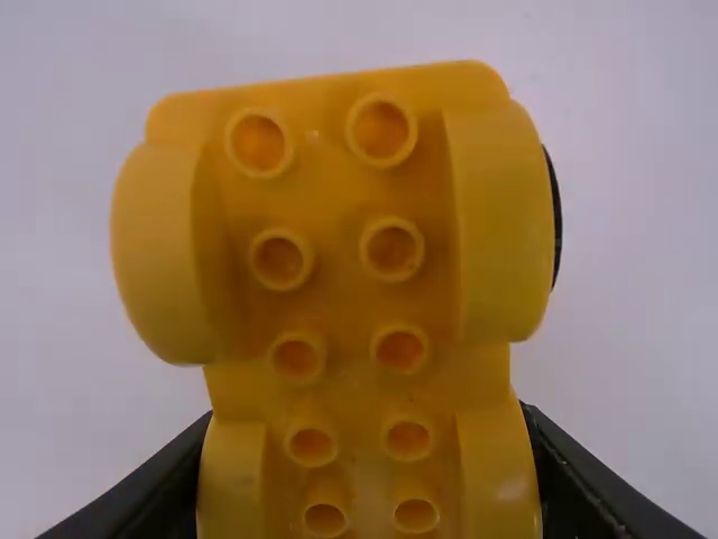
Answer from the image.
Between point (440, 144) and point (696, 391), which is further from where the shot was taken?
point (696, 391)

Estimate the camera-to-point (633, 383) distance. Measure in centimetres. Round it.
18

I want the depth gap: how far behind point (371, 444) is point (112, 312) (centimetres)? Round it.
13

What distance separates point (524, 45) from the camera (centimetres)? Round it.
15

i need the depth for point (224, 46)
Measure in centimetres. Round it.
17

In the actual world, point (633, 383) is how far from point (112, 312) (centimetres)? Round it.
23

